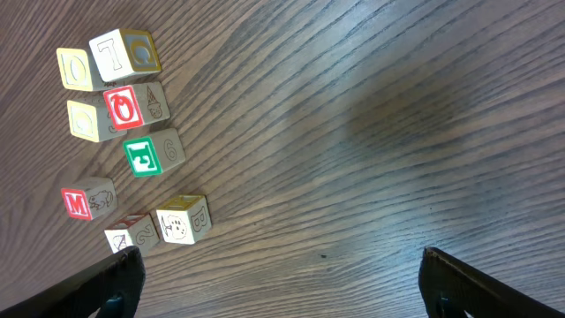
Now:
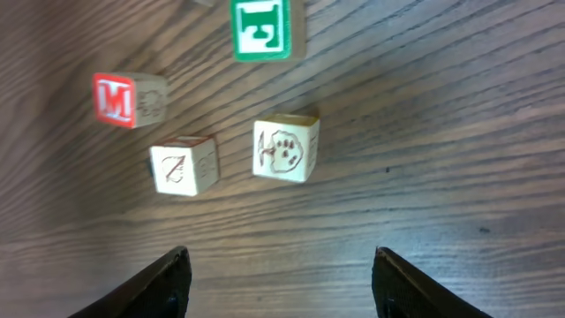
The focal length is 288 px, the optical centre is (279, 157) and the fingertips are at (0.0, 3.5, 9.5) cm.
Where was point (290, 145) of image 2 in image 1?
[178, 223]
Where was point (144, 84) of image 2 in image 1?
[93, 190]
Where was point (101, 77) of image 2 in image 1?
[65, 191]
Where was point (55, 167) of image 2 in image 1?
[58, 242]
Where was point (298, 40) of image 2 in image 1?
[172, 155]
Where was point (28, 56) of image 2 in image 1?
[26, 171]
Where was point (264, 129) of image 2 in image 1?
[162, 214]
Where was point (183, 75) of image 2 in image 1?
[120, 176]
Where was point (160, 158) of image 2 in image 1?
[111, 237]
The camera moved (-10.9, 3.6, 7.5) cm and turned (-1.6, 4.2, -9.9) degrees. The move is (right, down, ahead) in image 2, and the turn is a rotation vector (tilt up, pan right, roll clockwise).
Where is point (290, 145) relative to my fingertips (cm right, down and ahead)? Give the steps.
Match in image 1: (178, 223)
Lens distortion: small
With the camera's turn undone = (178, 223) rotated by (1.6, -4.2, 9.9) degrees = (145, 196)
Shift in x = 145 − 290 = -145 px
Pixels from centre = 145 − 279 = -134 px
Depth = (focal length × move right − pixels from centre × move ahead) ÷ shift = (288 × (-10.9) − (-134) × 7.5) ÷ (-145) = (-3139.2 − (-1005)) ÷ (-145) = -2134.2 ÷ (-145) = 14.7 cm
Right of the camera = (x − centre x) × depth ÷ focal length = (290 − 279) × 14.7 ÷ 288 = 0.6 cm
Down from the camera = (y − centre y) × depth ÷ focal length = (145 − 157) × 14.7 ÷ 288 = -0.6 cm
From the fingertips = (right, down, depth) − fingertips = (0.6, -0.6, 14.7) − (0.0, 3.5, 9.5) = (0.6, -4.1, 5.2) cm
Between the fingers? no
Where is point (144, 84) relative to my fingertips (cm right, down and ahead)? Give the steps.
Match in image 1: (93, 190)
Lens distortion: small
With the camera's turn undone = (93, 190) rotated by (1.6, -4.2, 9.9) degrees = (59, 147)
Shift in x = 59 − 144 = -85 px
Pixels from centre = 59 − 279 = -220 px
Depth = (focal length × move right − pixels from centre × move ahead) ÷ shift = (288 × (-10.9) − (-220) × 7.5) ÷ (-85) = (-3139.2 − (-1650)) ÷ (-85) = -1489.2 ÷ (-85) = 17.5 cm
Right of the camera = (x − centre x) × depth ÷ focal length = (144 − 279) × 17.5 ÷ 288 = -8.2 cm
Down from the camera = (y − centre y) × depth ÷ focal length = (84 − 157) × 17.5 ÷ 288 = -4.4 cm
From the fingertips = (right, down, depth) − fingertips = (-8.2, -4.4, 17.5) − (0.0, 3.5, 9.5) = (-8.2, -7.9, 8.0) cm
Between the fingers? no
